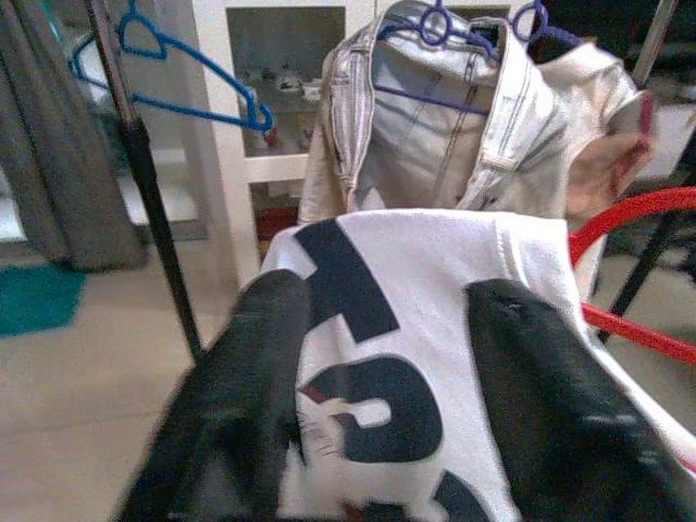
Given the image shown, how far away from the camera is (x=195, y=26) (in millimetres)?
855

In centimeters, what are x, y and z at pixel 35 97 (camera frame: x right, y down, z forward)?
(-73.9, -39.6, 101.6)

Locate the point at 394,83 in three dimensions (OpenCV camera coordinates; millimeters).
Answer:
(58, -250, 598)

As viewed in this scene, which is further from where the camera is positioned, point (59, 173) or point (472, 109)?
point (59, 173)

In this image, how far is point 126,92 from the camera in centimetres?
50.3

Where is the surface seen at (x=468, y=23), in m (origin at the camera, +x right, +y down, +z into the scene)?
(0.143, -0.299, 0.536)

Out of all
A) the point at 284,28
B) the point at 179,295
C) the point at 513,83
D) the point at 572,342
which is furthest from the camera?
the point at 284,28

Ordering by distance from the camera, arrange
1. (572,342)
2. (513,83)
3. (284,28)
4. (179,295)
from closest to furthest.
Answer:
(572,342)
(513,83)
(179,295)
(284,28)

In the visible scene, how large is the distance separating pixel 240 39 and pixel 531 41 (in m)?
0.587

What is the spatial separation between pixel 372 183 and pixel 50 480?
2.791 feet

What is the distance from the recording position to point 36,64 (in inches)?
39.24

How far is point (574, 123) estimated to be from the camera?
0.578 meters

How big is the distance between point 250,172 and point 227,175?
54 mm

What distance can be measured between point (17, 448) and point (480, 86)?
43.40 inches

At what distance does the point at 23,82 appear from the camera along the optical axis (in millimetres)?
1003

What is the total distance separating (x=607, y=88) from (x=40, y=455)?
3.917 feet

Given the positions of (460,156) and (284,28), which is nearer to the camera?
(460,156)

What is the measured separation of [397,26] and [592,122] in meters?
0.283

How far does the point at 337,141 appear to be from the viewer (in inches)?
23.94

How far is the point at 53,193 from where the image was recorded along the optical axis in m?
1.143

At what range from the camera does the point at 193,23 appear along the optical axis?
865mm

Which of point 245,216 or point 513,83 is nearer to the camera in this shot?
point 513,83

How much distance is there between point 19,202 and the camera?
112.2 cm
